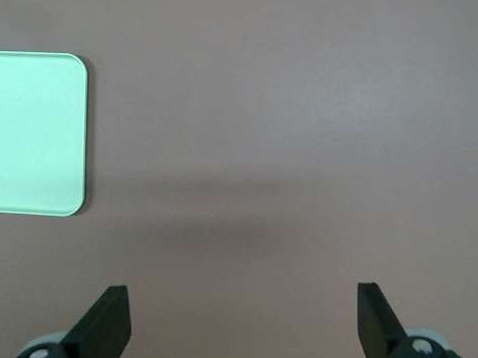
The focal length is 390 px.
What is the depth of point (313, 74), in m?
0.61
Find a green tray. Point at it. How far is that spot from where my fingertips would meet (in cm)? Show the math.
Where the fingertips would meet: at (243, 290), depth ≈ 16.4 cm
Green tray: at (16, 104), depth ≈ 63.6 cm
Forward = object depth - fingertip depth = 63.6 - 16.4 = 47.2 cm
Right of the fingertips ≈ -40.7 cm
Down from the fingertips ≈ -13.3 cm
Straight-line distance = sqrt(forward^2 + right^2 + down^2) = sqrt(47.2^2 + (-40.7)^2 + (-13.3)^2) = 63.7 cm
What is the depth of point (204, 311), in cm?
63.1
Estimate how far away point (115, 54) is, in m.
0.63
